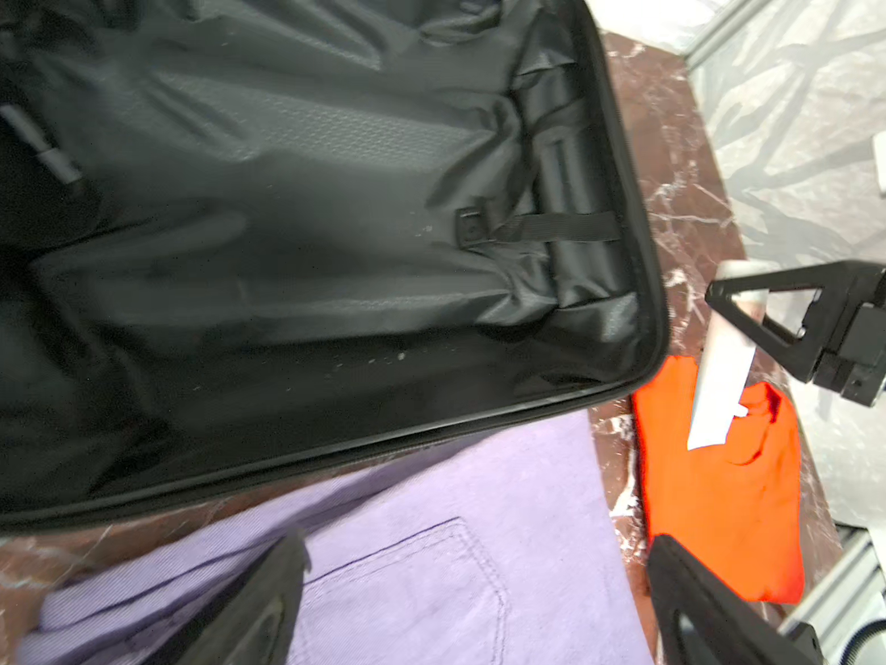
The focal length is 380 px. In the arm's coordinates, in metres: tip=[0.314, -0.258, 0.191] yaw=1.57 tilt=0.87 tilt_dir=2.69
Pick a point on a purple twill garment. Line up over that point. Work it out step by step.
Purple twill garment: pixel (464, 578)
Spot straight below the gripper: (347, 504)
Gap right in the image ≈ 0.077 m
Gap up in the image ≈ -0.046 m
Image right, in the arm's axes = (cos(yaw), sin(yaw)) = (cos(1.57), sin(1.57)) = (0.001, 1.000)
Image up, in the arm's axes = (-sin(yaw), cos(yaw)) = (-1.000, 0.001)
Move = gap right × image right + gap up × image up = 0.077 × (0.001, 1.000) + (-0.046) × (-1.000, 0.001) = (0.046, 0.077) m
Target = tip + move = (0.314, -0.258) + (0.046, 0.077) = (0.360, -0.181) m
Length of the move = √(0.046² + 0.077²) = 0.090 m
Lined up before moving (within 0.02 m)? 0.090 ≥ 0.02, so no
